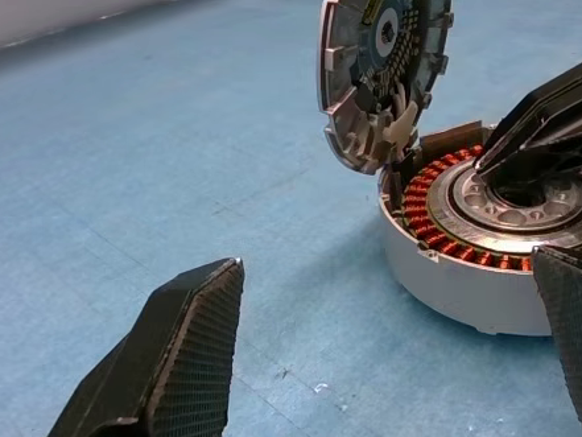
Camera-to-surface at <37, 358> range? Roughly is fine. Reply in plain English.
Somewhere near 19 centimetres.

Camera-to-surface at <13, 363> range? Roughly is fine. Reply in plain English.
Somewhere near 19 centimetres.

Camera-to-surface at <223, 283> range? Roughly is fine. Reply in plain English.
Somewhere near 9 centimetres.

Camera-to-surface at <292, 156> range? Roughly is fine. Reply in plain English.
Somewhere near 28 centimetres.

